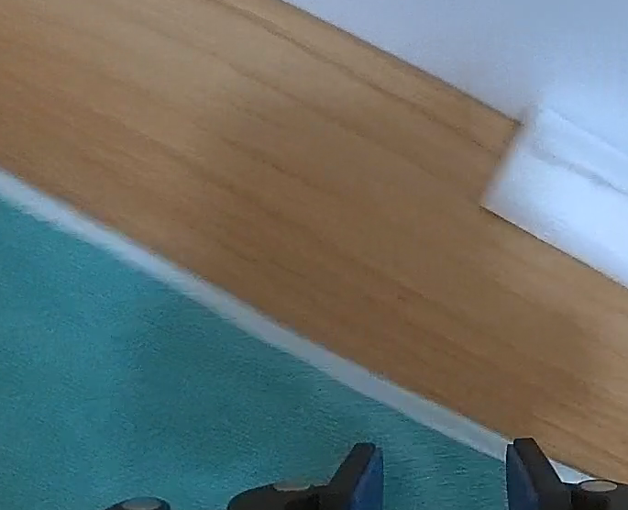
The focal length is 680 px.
I want to know how far the point at (x=333, y=338) is from the camera. [mm] Format: JSON

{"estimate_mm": 186}

Estimate how far the point at (x=625, y=94) lies from the point at (x=460, y=266) in the physical scene. [mm] Format: JSON

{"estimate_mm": 80}

How far does the camera sit from the point at (x=393, y=61), in mm? Format: JSON

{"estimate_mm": 218}

quick q: the point at (x=512, y=23) under 100 millimeters from the cam? Format: JSON

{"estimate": false}

What's the depth to the point at (x=460, y=266), in mm? Format: JSON

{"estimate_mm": 196}

Estimate how far the point at (x=512, y=23) lies from the point at (x=333, y=338) in the physical scene. [mm] Format: JSON

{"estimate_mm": 114}

Roughly how far is the point at (x=276, y=118) from the point at (x=627, y=160) in the actual scene, in mm? Format: JSON

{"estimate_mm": 113}

